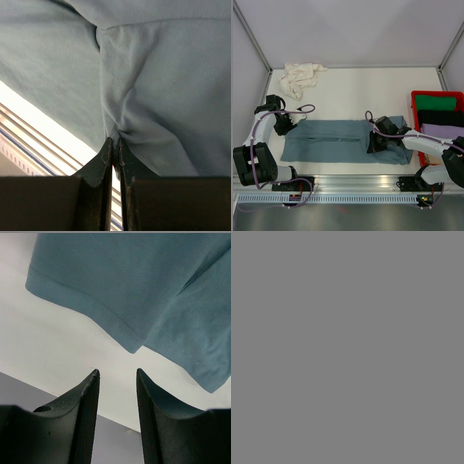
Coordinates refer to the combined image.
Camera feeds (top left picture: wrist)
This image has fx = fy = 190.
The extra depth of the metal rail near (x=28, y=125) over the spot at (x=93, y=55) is thirteen centimetres.
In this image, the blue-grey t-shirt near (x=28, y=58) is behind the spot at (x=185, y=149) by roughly five centimetres.
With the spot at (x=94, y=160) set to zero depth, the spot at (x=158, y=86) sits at three centimetres.
